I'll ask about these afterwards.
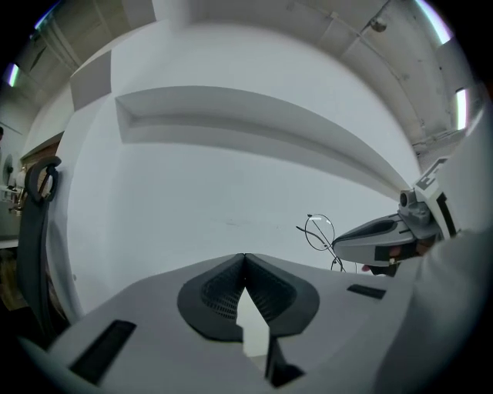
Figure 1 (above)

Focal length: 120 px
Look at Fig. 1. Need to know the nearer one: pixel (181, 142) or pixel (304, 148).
It's pixel (181, 142).
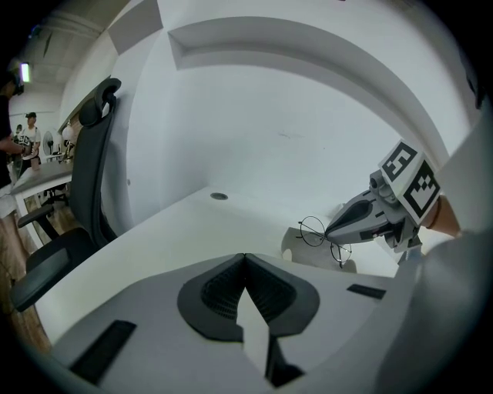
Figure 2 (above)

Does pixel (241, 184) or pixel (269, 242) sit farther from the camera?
Looks like pixel (241, 184).
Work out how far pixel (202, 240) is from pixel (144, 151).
approx 46.6cm
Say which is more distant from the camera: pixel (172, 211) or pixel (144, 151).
Pixel (144, 151) is the more distant one.
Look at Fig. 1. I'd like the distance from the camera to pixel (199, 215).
The camera is 36.0cm from pixel (199, 215).
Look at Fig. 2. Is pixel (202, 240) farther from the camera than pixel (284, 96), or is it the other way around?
Pixel (284, 96).
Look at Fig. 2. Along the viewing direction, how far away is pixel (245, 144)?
The depth is 42.3cm.
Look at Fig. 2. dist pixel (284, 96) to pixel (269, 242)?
I get 48.4cm.
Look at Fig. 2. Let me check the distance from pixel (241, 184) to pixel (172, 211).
Best guess: 28.8cm.
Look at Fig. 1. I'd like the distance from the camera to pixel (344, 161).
Depth: 46.7cm.
